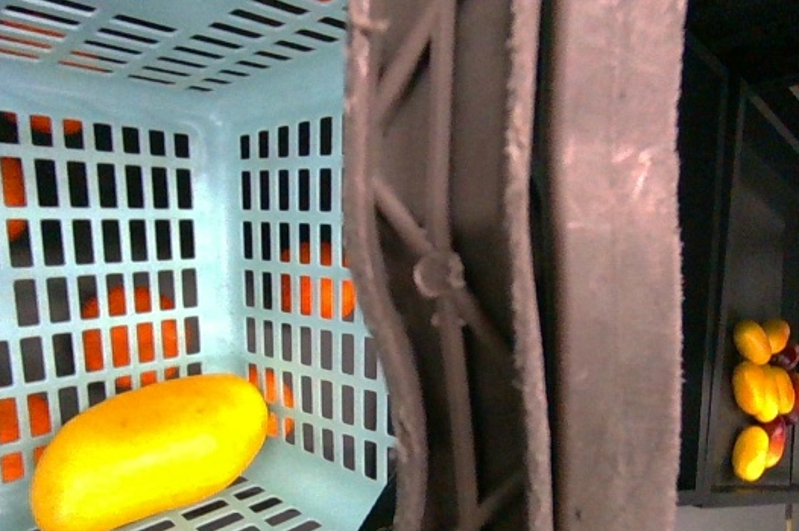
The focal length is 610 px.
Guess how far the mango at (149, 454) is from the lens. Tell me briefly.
The camera sees the mango at (149, 454) at a depth of 277 millimetres.
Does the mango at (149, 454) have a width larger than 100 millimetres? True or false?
false
